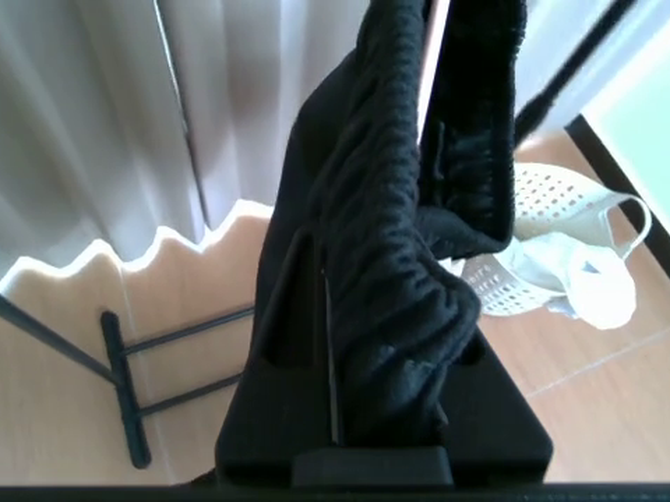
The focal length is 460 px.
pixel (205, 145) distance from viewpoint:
42.8 inches
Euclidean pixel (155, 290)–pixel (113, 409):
13.3 inches
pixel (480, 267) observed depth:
47.8 inches
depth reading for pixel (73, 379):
46.0 inches
